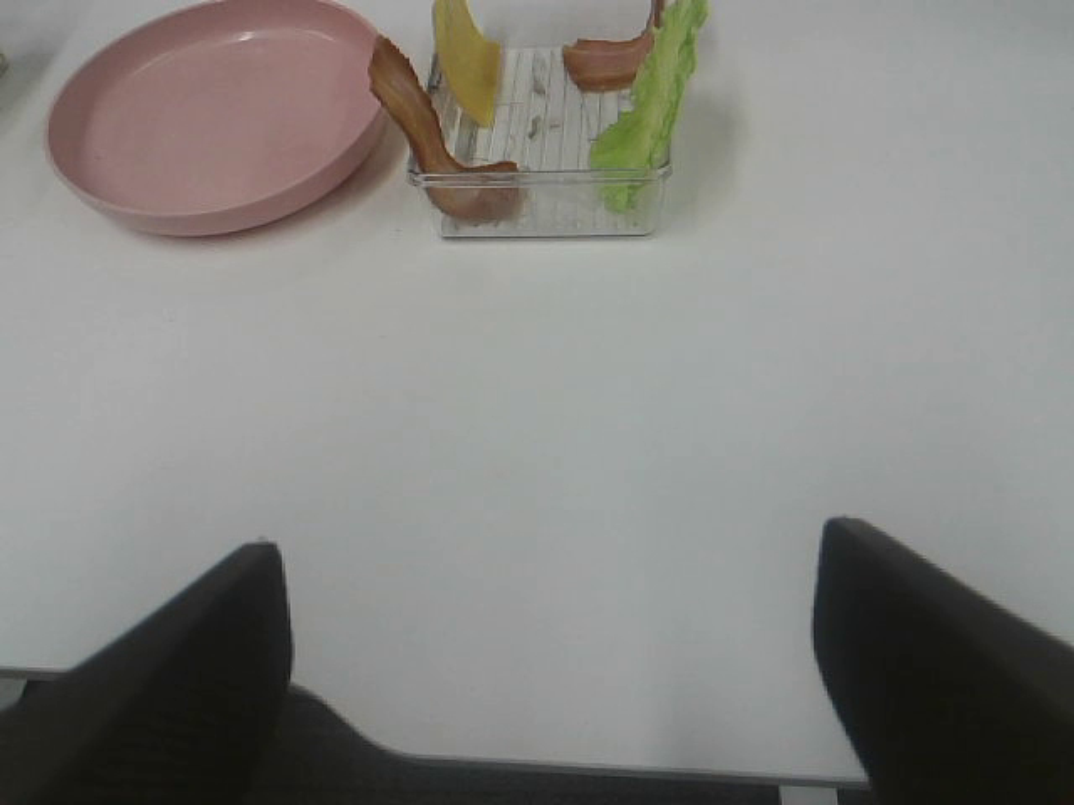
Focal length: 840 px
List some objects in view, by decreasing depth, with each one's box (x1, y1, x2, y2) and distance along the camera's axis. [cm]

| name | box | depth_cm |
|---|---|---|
| brown bacon strip | [562, 0, 665, 92] | 51.5 |
| pink plate | [47, 0, 384, 236] | 51.5 |
| clear plastic basket | [408, 47, 671, 238] | 50.2 |
| yellow cheese slice | [433, 0, 500, 126] | 49.5 |
| green lettuce leaf | [591, 0, 708, 213] | 43.7 |
| brown bacon strip | [369, 35, 522, 223] | 39.6 |

